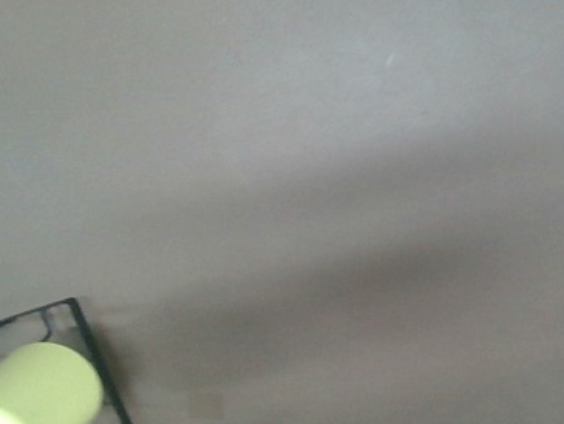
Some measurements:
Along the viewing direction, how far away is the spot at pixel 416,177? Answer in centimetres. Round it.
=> Around 47 cm.
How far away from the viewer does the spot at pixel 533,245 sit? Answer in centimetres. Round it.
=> Depth: 46 cm.
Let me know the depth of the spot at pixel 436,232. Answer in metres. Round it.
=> The depth is 0.47 m.
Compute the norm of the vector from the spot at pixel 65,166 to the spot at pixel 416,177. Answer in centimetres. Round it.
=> roughly 28 cm
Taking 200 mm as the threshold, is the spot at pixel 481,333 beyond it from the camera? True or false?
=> true
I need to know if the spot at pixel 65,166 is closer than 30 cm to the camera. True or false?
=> false
